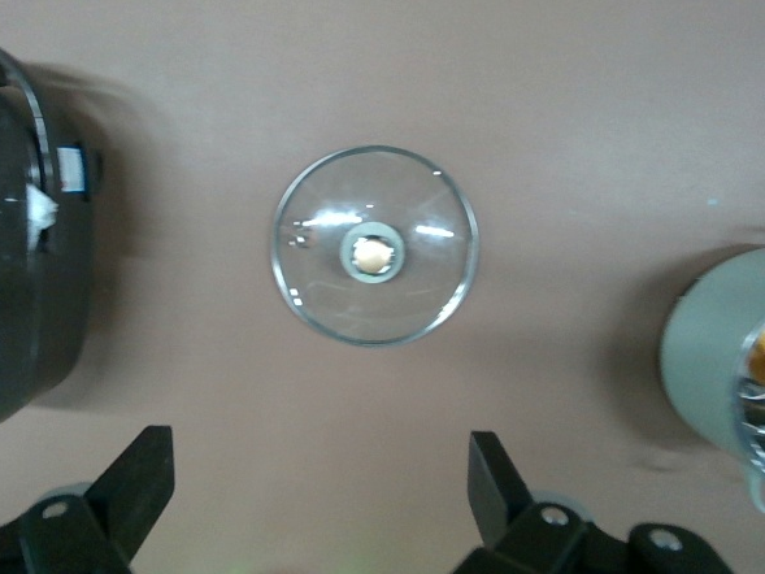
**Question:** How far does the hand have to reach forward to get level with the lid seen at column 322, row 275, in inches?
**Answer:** I'd say 17.4 inches.

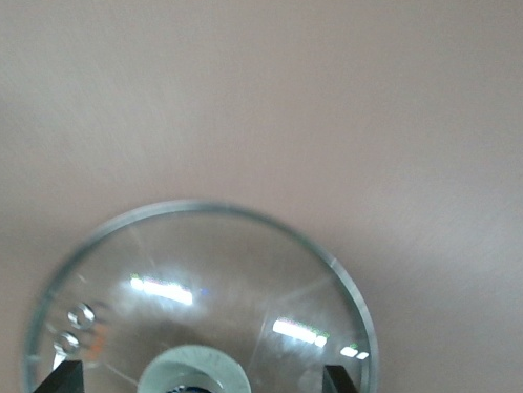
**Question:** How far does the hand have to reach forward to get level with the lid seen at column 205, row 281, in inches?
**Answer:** I'd say 4.4 inches.

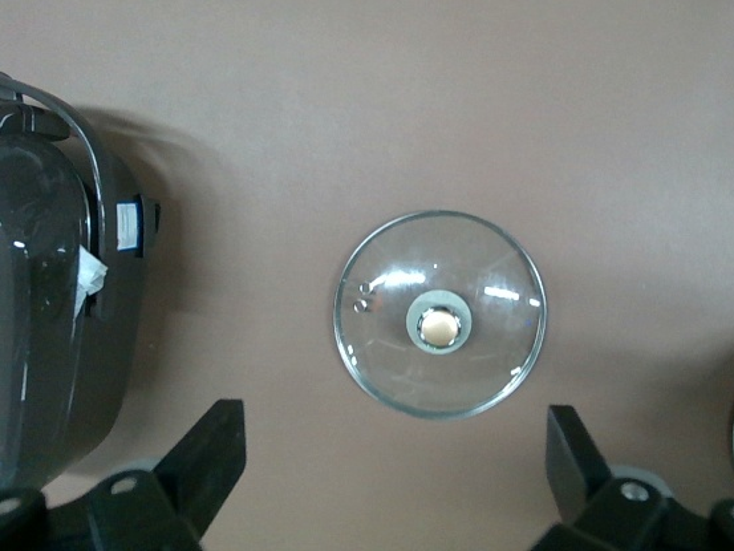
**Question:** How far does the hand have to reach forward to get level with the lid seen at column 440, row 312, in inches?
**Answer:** I'd say 14.2 inches.

